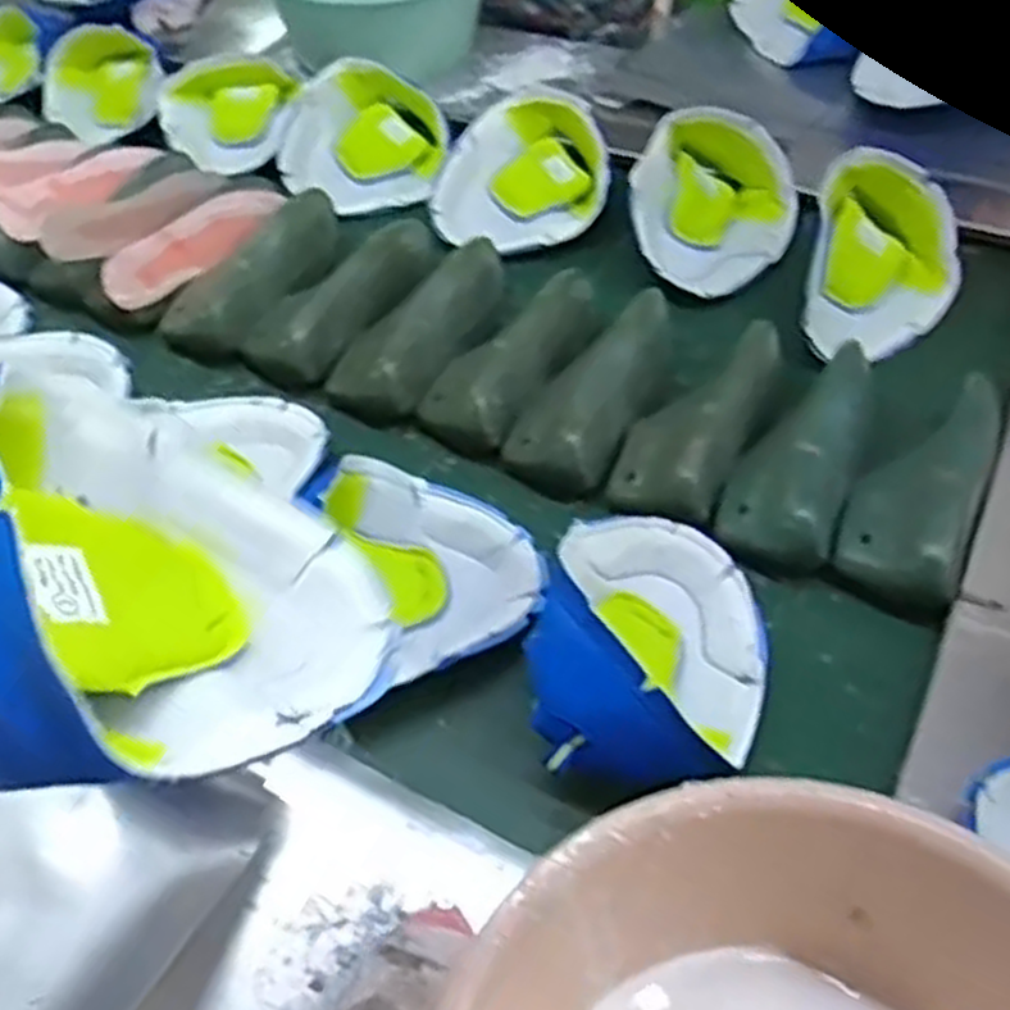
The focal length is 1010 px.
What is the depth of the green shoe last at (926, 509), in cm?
75.1
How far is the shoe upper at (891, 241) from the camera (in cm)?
92.8
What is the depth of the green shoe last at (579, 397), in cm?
87.8
